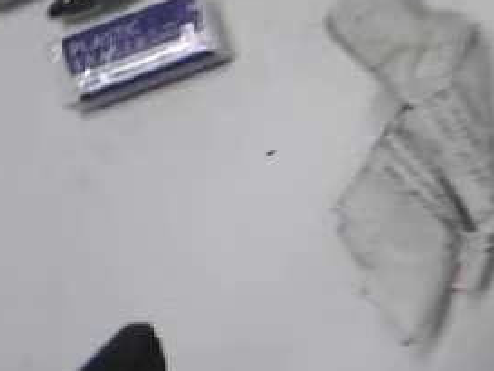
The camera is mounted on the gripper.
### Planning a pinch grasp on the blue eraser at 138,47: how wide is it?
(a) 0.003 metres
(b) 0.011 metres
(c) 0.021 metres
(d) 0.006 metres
c

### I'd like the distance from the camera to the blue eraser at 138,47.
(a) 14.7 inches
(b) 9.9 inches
b

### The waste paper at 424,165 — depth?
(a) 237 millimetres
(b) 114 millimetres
a

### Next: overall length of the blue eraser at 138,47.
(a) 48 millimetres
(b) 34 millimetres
a

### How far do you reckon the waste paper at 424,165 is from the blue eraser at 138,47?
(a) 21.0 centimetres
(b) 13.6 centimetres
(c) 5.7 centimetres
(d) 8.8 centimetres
d

